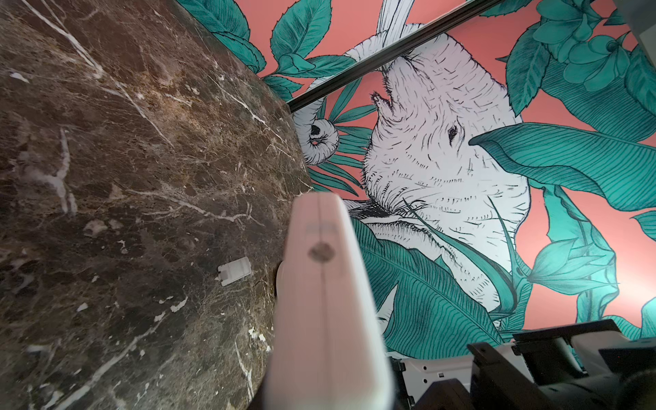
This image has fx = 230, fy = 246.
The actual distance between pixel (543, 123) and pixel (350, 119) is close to 0.557 m.
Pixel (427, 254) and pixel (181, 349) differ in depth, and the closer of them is pixel (181, 349).
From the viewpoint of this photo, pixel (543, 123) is 0.644 m away.
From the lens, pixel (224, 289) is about 0.301 m away.
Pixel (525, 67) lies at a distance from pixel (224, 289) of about 0.929 m.
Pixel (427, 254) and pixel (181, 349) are 0.777 m apart.
